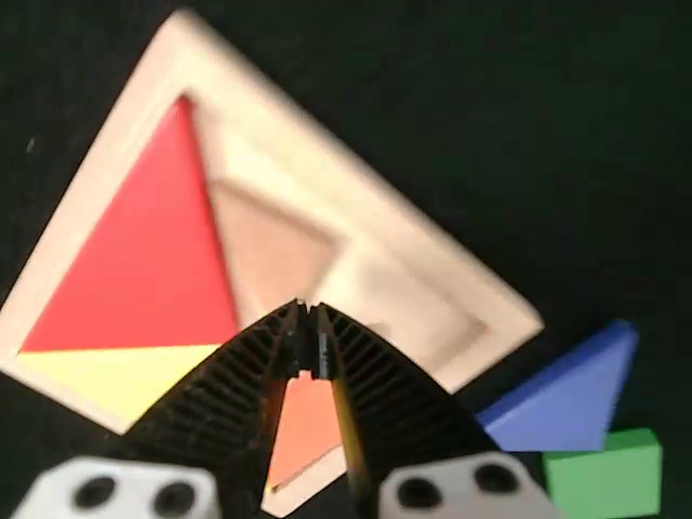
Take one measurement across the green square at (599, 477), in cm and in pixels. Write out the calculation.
Real span: about 3.8 cm
Endpoints: (547, 483), (662, 470)
Span in pixels = sqrt((662 - 547)^2 + (483 - 470)^2) = 116 px
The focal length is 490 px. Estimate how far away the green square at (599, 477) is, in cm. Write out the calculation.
Depth = focal length * real span / span in pixels = 490 * 3.8 / 116 = 16.1 cm
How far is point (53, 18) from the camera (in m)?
0.110
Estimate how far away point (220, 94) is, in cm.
11.1
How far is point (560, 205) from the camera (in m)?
0.125
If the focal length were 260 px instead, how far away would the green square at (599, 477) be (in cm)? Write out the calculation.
Depth = focal length * real span / span in pixels = 260 * 3.8 / 116 = 8.5 cm
